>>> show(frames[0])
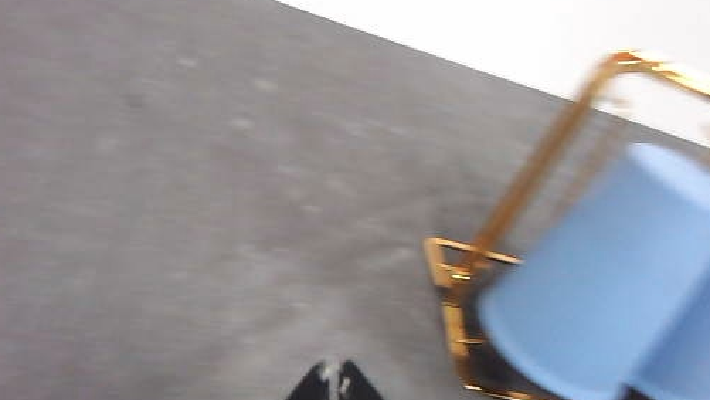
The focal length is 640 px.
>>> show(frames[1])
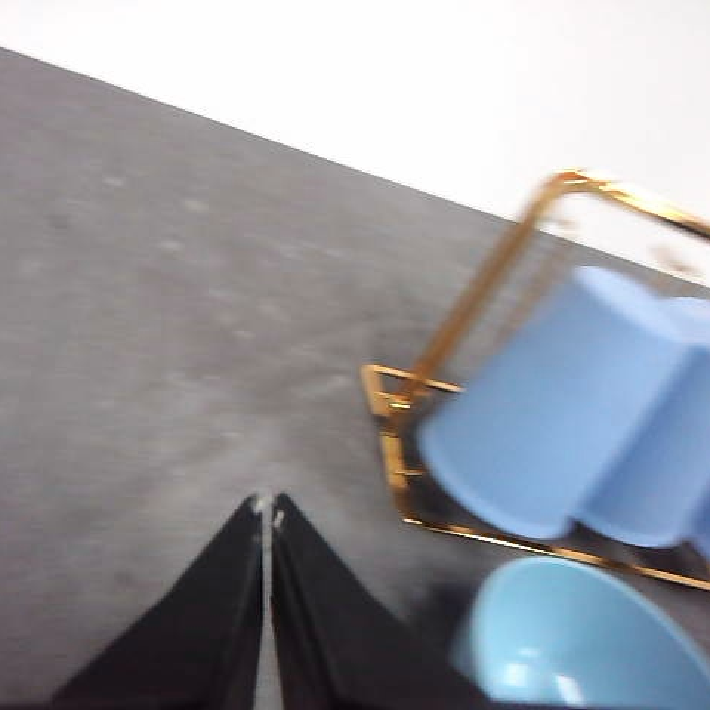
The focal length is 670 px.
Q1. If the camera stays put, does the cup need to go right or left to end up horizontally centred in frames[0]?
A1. left

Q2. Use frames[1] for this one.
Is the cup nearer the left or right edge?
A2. right

